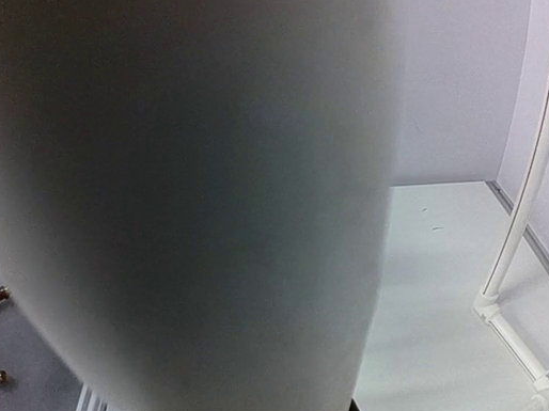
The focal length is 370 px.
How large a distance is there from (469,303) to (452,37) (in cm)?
51.9

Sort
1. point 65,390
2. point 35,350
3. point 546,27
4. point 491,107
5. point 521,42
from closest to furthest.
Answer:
point 65,390, point 35,350, point 546,27, point 521,42, point 491,107

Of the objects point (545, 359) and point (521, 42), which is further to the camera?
point (521, 42)

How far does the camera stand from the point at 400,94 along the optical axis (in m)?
0.729

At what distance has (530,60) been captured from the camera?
62.7cm

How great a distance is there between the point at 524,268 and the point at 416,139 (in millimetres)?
378

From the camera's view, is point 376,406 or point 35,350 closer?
point 376,406

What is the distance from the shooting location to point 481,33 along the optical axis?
2.070 feet

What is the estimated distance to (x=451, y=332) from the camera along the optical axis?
1.630 feet

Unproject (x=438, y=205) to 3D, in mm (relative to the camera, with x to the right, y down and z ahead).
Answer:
(353, 0, 741)

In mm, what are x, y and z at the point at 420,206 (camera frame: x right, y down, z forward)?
(310, 2, 743)

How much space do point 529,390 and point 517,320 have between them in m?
0.126

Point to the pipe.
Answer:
(175, 183)

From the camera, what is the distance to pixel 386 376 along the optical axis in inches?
17.95

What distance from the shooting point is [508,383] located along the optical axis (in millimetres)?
410

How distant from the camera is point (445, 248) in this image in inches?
25.14

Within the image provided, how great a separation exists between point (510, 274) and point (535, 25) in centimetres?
52.1

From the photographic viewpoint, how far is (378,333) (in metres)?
0.514
